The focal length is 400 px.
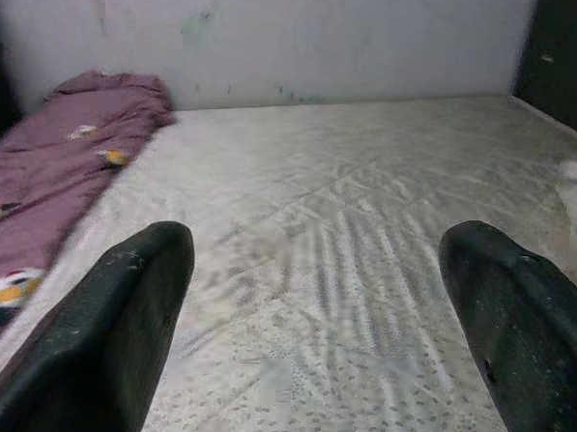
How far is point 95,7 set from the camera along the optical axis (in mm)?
1262

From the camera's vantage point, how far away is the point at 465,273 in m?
0.088

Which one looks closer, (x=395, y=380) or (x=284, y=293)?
(x=395, y=380)

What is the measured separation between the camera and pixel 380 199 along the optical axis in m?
0.829

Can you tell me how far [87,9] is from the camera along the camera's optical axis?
49.80 inches

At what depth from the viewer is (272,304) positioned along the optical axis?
0.593m

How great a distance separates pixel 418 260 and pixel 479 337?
23.85 inches

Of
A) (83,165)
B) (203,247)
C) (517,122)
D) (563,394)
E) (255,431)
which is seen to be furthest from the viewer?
(517,122)

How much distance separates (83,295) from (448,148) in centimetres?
108.2

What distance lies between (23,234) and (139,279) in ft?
2.743

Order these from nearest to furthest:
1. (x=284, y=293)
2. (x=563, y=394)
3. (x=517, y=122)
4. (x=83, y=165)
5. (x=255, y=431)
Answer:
(x=563, y=394), (x=255, y=431), (x=284, y=293), (x=83, y=165), (x=517, y=122)

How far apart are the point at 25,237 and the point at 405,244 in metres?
0.708

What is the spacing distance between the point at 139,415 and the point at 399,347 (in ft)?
1.620

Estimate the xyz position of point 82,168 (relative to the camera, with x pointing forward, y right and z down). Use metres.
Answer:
(0.968, -0.505, -0.116)

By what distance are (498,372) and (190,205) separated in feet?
2.677

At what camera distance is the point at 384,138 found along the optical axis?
3.623 ft

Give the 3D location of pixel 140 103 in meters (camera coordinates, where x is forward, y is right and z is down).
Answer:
(1.250, -0.468, -0.355)

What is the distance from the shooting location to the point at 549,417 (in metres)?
0.062

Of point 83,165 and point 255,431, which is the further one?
point 83,165

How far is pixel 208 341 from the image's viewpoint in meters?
0.542

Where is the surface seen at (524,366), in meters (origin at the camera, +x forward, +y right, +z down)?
(0.068, 0.041, 0.026)

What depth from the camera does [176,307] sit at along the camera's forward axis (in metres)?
0.094

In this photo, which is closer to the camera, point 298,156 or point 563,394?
point 563,394
